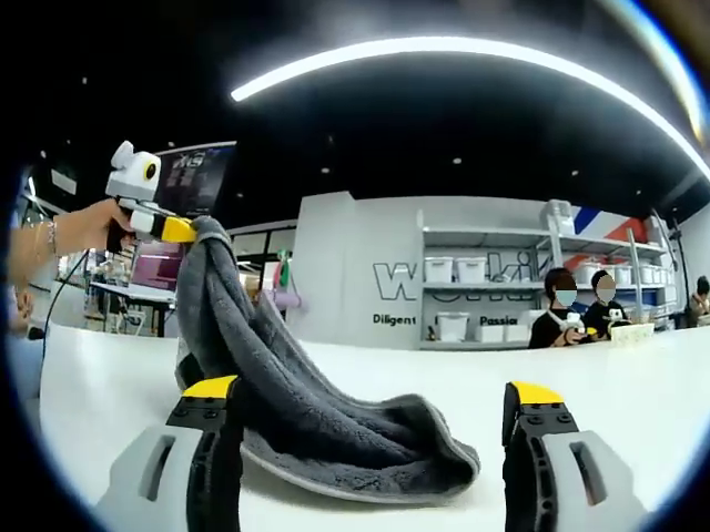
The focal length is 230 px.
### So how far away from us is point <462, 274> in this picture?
That's 212.4 centimetres.

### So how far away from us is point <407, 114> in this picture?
That's 196.3 centimetres.

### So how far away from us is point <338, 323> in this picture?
That's 286.2 centimetres.

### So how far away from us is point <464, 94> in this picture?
That's 157.1 centimetres.

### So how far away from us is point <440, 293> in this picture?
That's 272.0 centimetres.

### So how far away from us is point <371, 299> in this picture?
That's 290.9 centimetres.

